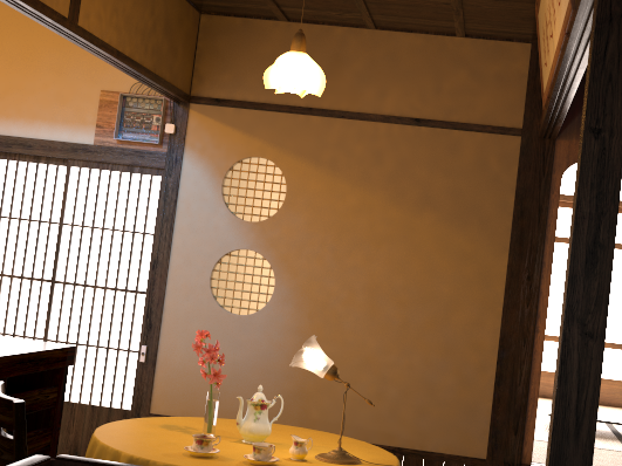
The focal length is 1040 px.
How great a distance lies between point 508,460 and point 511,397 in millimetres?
382

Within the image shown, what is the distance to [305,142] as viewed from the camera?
6631mm

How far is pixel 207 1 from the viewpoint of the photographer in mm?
6491

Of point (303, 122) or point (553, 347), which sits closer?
point (303, 122)

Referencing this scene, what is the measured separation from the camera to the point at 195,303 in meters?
6.70

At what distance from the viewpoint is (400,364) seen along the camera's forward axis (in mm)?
6452

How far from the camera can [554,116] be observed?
18.1 feet

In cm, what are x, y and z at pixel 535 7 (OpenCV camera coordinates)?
(121, -121, 550)

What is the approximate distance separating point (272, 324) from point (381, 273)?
76 centimetres

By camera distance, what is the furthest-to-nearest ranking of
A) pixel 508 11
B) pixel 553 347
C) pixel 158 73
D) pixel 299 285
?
1. pixel 553 347
2. pixel 299 285
3. pixel 158 73
4. pixel 508 11

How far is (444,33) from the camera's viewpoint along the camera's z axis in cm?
650

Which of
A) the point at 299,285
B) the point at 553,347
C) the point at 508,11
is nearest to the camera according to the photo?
the point at 508,11

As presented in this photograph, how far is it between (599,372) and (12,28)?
552 centimetres

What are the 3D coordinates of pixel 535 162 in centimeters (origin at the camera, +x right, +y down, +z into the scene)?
(140, -44, 636)

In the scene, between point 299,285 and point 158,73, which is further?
point 299,285

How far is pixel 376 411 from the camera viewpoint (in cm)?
646

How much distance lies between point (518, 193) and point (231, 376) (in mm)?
2140

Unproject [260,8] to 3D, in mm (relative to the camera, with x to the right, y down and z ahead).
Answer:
(-313, -1403, 6491)

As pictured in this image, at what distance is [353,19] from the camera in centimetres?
645

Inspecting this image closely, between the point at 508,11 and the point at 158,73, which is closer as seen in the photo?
the point at 508,11

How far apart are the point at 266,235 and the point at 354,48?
1322mm

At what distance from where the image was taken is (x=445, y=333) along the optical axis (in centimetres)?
642

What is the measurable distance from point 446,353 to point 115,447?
2777 mm
